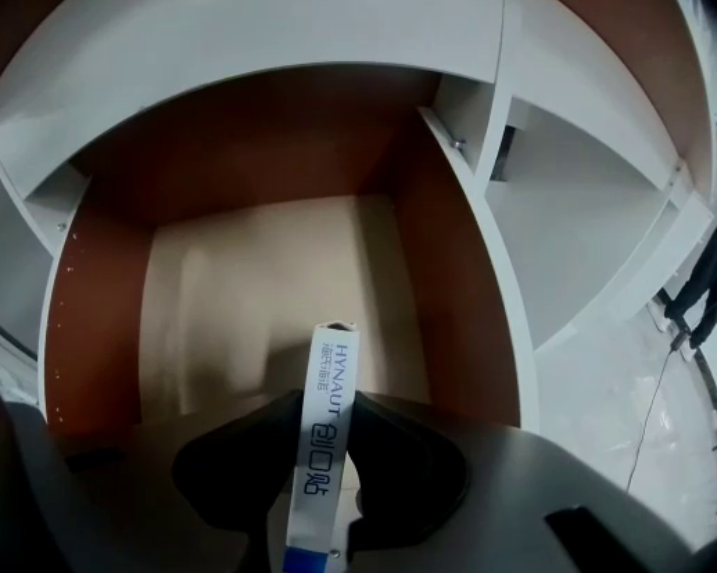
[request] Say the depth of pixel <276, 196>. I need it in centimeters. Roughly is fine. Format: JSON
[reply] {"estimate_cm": 17}
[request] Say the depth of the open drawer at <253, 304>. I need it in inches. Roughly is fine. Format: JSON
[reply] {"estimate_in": 6}
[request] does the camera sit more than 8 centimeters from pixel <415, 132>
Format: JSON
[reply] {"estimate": true}
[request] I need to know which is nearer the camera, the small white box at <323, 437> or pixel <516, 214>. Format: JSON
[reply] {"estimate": "small white box at <323, 437>"}
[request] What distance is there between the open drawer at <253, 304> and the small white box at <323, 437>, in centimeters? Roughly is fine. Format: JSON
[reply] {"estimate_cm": 11}
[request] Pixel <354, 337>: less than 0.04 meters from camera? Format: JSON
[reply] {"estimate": false}
